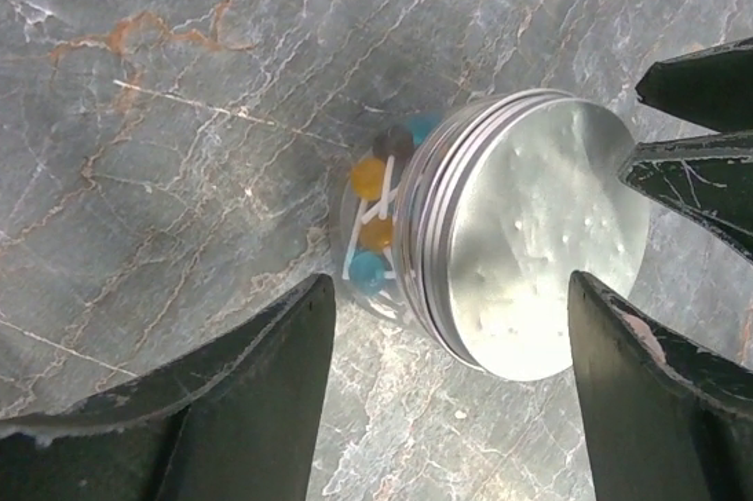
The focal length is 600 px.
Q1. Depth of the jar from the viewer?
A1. Approximately 149 millimeters

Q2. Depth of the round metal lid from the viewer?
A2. Approximately 159 millimeters

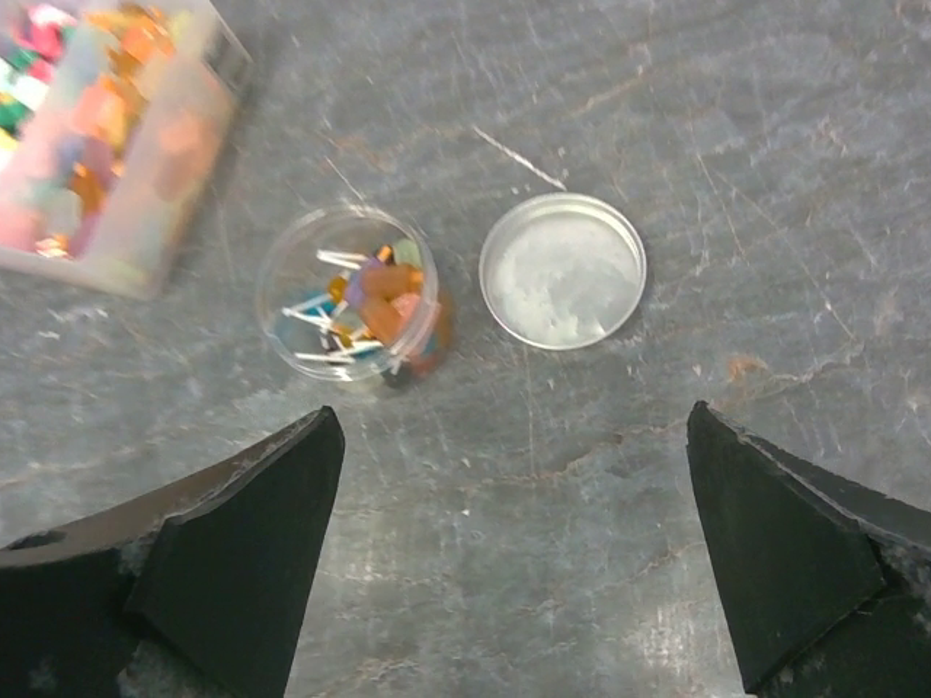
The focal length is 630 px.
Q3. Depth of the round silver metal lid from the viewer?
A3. Approximately 334 millimeters

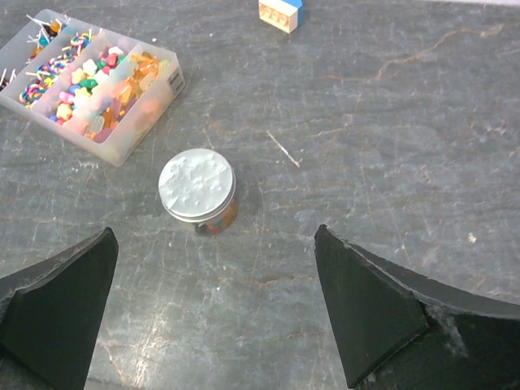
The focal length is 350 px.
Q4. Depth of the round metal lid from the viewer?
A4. Approximately 372 millimeters

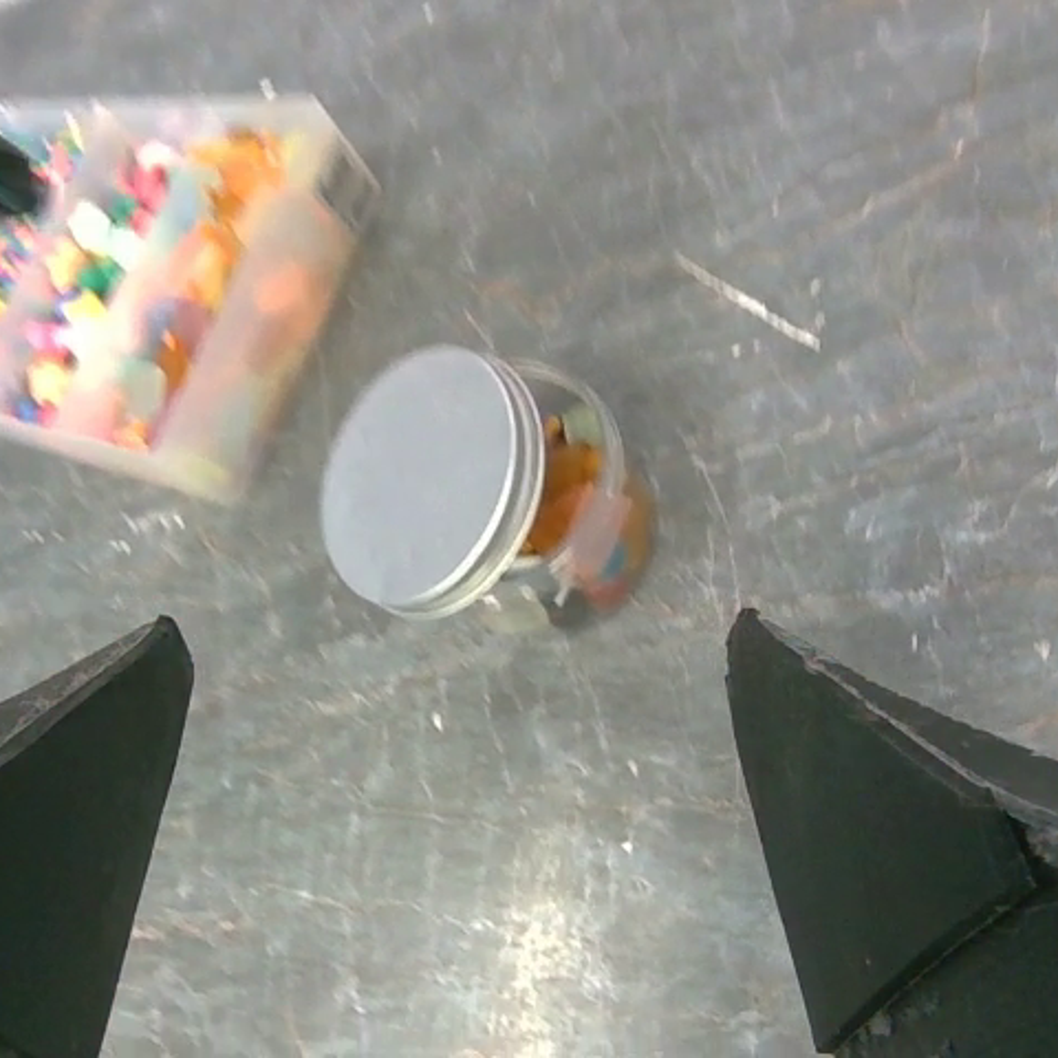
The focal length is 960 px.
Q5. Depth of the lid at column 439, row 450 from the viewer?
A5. Approximately 288 millimeters

